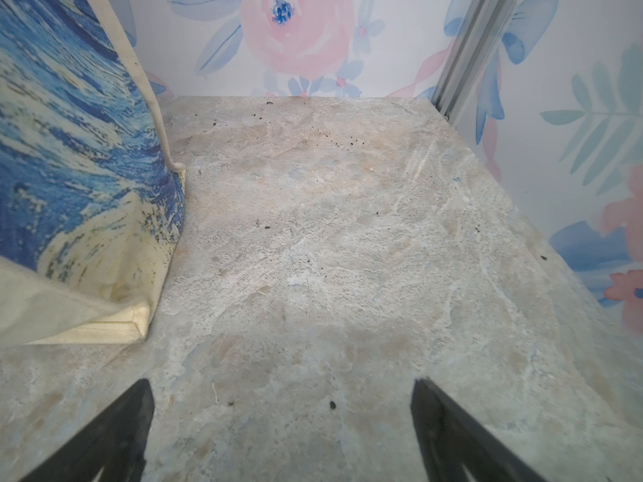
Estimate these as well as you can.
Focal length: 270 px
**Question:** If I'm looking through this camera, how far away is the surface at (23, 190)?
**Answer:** 3.5 inches

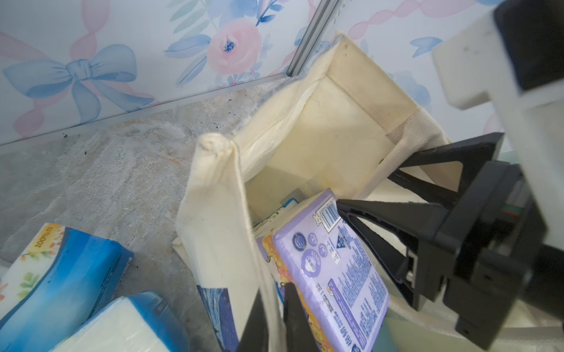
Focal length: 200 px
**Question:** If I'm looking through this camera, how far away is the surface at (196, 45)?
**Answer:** 14.2 inches

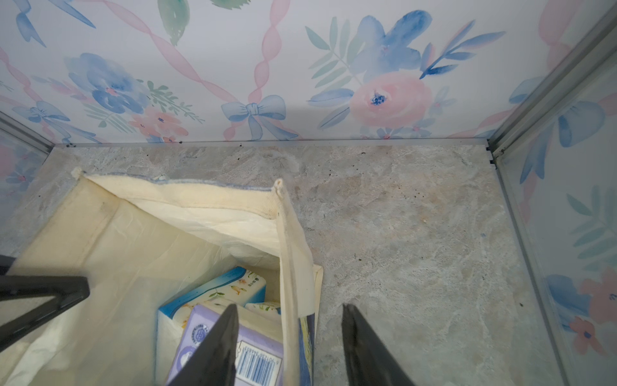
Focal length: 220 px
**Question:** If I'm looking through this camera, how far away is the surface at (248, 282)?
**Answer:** 11.0 inches

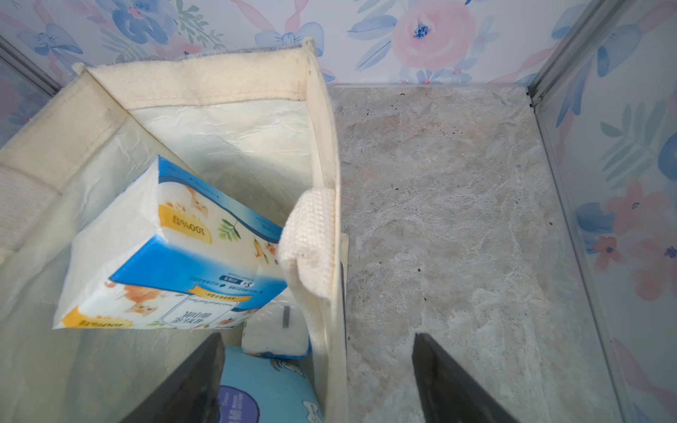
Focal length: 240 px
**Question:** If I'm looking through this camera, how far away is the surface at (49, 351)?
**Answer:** 5.7 inches

